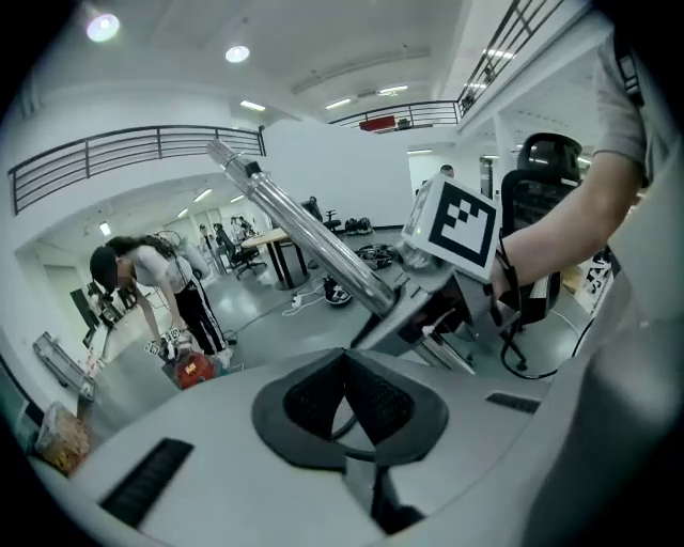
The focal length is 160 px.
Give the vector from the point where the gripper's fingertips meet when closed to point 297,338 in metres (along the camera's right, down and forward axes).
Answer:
(-0.394, 0.545, 1.238)

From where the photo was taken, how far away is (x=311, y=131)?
3.45 m

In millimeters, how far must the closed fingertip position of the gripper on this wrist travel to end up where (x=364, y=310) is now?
1479

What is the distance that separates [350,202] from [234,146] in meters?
3.61

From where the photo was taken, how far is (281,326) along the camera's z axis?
1518 millimetres

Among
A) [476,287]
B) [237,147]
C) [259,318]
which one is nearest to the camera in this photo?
[476,287]

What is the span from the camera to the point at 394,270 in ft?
6.89

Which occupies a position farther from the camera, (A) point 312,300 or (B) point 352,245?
(B) point 352,245

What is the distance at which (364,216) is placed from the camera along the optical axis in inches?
161.69

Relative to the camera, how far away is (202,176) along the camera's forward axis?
8.989 ft

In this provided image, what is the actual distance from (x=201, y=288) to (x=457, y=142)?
22.108 feet

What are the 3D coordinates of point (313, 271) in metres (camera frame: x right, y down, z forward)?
(-0.438, 0.018, 2.542)

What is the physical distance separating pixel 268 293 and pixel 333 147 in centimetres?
379.8

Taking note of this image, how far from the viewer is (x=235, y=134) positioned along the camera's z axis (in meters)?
3.26

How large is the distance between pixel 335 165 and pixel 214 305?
4.08 metres

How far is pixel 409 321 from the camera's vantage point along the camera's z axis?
4.99 inches

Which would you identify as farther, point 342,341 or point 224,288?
point 224,288

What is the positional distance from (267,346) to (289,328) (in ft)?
0.86

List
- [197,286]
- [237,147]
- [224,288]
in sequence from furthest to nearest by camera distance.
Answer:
[237,147] → [224,288] → [197,286]

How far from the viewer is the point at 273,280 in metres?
2.55

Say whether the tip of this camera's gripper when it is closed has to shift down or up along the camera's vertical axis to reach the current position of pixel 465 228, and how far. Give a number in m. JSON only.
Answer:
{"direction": "up", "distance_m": 0.085}

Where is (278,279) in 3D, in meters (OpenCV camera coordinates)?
(-1.021, 0.140, 2.530)

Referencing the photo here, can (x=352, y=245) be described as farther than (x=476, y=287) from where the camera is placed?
Yes

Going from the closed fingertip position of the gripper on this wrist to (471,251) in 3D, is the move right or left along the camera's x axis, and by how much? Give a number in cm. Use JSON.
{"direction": "right", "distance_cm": 8.9}

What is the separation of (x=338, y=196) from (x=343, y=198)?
0.16 m

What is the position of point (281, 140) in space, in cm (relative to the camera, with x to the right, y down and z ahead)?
(-171.4, -375.7, 376.0)

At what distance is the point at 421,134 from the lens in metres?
3.76
